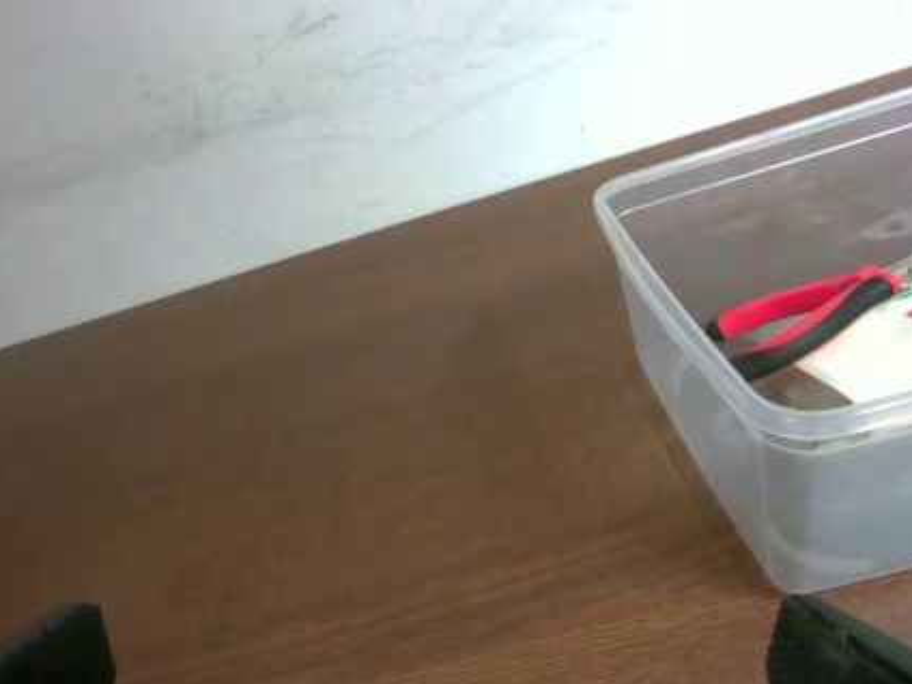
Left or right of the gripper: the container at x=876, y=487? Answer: Right.
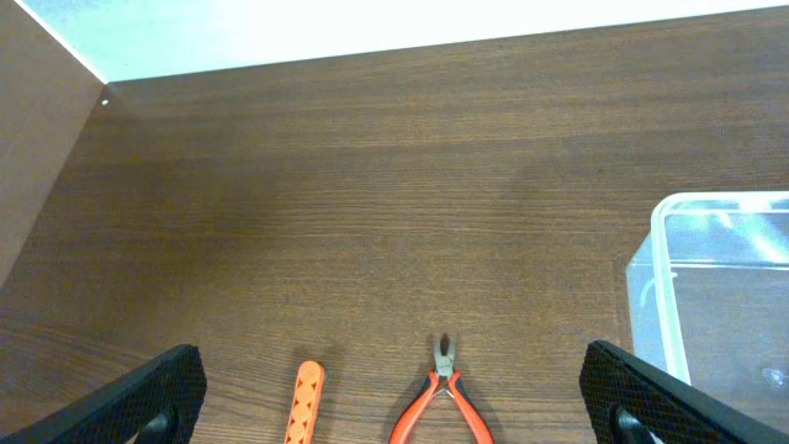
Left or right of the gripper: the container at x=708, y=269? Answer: Right.
